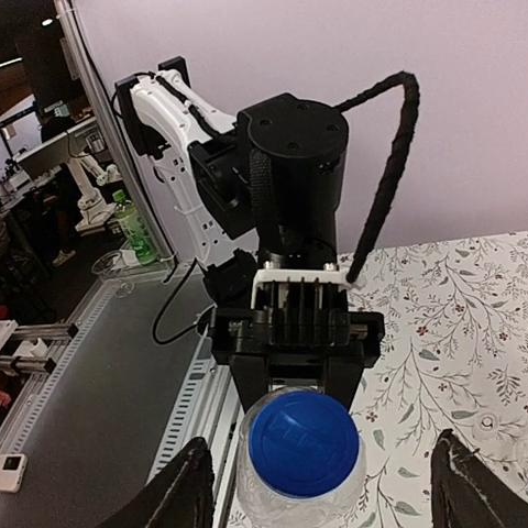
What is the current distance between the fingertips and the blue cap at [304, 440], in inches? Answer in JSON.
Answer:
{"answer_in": 0.5}
